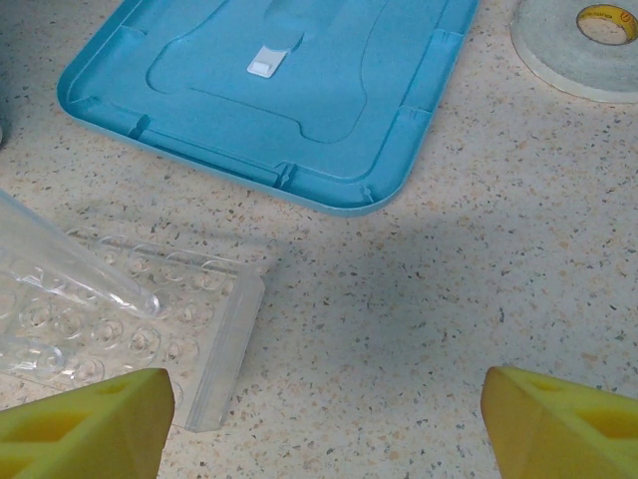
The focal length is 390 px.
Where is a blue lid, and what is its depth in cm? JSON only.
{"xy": [302, 100], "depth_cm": 26.0}
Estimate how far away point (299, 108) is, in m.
0.257
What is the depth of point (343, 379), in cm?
19.4
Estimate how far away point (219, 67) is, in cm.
27.5
